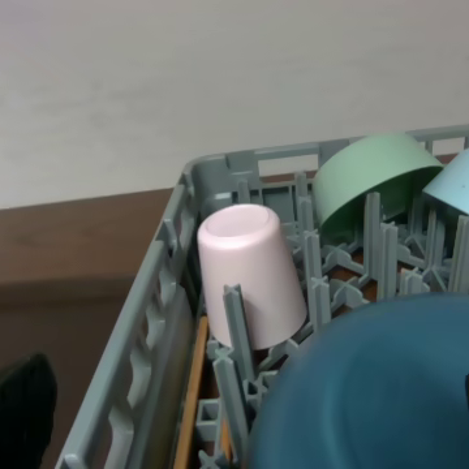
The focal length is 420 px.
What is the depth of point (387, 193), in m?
0.400
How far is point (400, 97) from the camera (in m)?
0.564
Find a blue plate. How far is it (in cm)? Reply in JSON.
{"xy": [365, 408], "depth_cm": 15.5}
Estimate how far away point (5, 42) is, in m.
0.530
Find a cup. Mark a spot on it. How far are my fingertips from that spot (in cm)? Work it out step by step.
Where the fingertips would meet: at (254, 387), depth ≈ 9.5 cm
Cup: at (246, 259), depth ≈ 26.7 cm
Ahead = object depth - fingertip depth = 26.7 - 9.5 = 17.2 cm
Right of the fingertips ≈ -0.5 cm
Down from the fingertips ≈ -1.7 cm
Total distance = sqrt(ahead^2 + right^2 + down^2) = sqrt(17.2^2 + (-0.5)^2 + (-1.7)^2) = 17.3 cm
